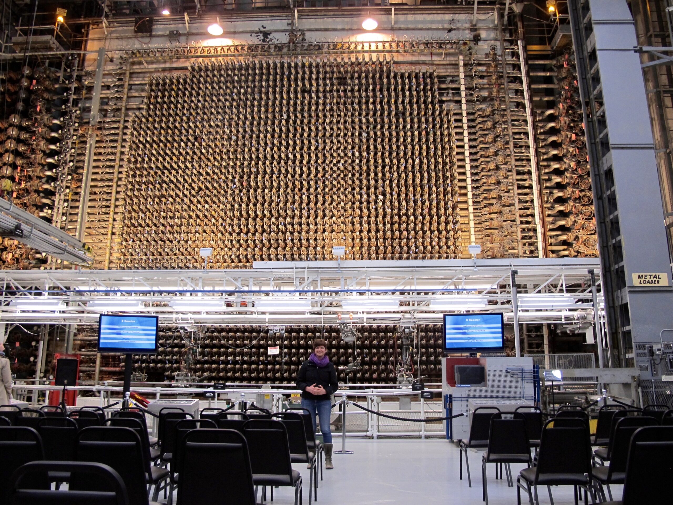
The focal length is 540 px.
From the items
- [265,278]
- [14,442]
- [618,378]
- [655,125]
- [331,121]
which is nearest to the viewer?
[14,442]

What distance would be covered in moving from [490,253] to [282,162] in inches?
266

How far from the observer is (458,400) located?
25.7 ft

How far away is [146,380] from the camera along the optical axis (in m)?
15.3

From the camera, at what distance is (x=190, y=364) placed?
45.0 ft

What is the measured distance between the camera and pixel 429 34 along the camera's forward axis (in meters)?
17.5

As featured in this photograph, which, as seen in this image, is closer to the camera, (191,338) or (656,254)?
(656,254)

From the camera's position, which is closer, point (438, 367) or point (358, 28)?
point (438, 367)

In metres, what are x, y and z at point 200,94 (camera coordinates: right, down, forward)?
(-4.34, -5.05, 17.06)

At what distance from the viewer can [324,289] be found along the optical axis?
33.9 feet

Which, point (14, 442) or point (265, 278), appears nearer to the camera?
point (14, 442)

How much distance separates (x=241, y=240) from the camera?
51.6 feet

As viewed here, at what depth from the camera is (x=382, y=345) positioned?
14.8 m

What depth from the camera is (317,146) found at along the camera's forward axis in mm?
16438

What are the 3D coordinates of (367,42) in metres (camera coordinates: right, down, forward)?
(1.00, -6.69, 17.03)

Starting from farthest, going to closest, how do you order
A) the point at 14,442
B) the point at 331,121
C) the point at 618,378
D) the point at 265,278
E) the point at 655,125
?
the point at 331,121 > the point at 655,125 > the point at 265,278 > the point at 618,378 > the point at 14,442

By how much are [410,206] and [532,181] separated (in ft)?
12.5

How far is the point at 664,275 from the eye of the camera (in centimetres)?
820

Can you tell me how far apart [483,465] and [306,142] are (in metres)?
13.1

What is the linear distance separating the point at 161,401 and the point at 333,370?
8.57ft

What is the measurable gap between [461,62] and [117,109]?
11257mm

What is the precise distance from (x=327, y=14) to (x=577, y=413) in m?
16.1

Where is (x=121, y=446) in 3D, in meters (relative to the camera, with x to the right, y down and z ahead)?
(-1.12, 1.00, 2.77)
